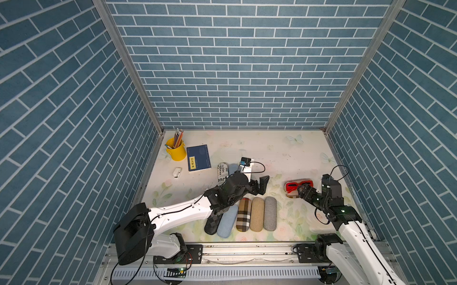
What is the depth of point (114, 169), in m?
0.79
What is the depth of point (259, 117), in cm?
118.9
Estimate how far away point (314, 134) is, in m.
1.23
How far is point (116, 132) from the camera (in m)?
0.82
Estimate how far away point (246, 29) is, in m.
0.79
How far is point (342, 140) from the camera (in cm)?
110.5
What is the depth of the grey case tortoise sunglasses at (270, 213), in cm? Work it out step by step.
Real size ≈ 15.7 cm
Opposite edges: (270, 196), (270, 230)
Apparent size = 230 - 196 = 34 px
Focal length ≈ 180 px
Distance = focal length · real size / apparent size = 180 · 15.7 / 34 = 83.1 cm
